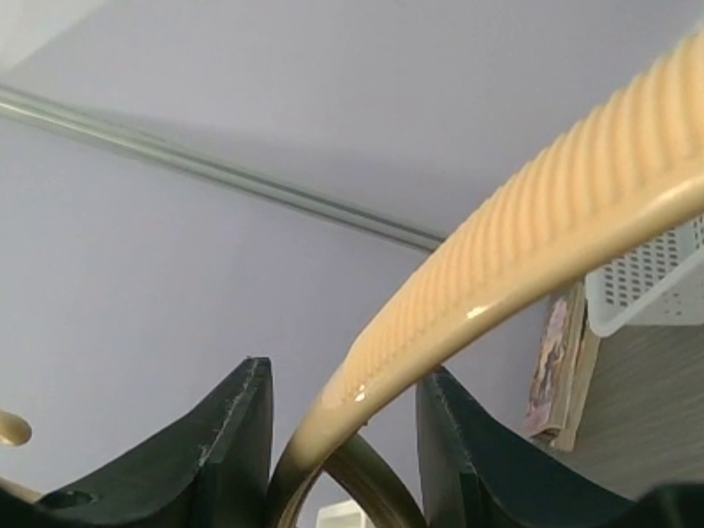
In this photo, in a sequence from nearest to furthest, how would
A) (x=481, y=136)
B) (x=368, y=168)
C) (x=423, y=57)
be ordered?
(x=423, y=57), (x=481, y=136), (x=368, y=168)

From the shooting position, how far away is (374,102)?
88.0 centimetres

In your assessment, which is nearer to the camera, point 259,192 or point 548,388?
point 548,388

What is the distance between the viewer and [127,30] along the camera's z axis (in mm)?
865

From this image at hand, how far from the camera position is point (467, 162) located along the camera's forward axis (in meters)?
0.936

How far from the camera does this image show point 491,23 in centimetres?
74.0

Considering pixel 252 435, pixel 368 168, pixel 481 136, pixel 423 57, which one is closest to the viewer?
pixel 252 435

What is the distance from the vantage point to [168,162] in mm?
1033

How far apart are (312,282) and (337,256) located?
6.1 centimetres

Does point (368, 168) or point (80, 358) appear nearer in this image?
point (80, 358)

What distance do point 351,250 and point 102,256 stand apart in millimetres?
360

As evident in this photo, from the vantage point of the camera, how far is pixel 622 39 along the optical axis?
0.721 m

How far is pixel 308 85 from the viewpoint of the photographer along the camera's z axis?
34.55 inches

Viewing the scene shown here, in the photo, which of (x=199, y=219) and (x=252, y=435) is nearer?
(x=252, y=435)

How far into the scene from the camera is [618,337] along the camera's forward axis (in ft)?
2.709

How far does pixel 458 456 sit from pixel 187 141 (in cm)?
99.2

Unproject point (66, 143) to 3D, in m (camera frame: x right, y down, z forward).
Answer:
(-0.421, -0.177, 1.024)

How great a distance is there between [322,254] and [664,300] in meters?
0.555

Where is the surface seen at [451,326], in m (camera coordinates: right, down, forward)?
(0.011, 0.007, 0.073)

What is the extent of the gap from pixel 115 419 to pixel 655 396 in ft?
2.120

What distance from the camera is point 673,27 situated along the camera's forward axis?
2.283 feet

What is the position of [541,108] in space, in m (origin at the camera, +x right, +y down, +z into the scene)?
(0.225, -0.184, 0.825)

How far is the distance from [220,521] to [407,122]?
84.0 centimetres
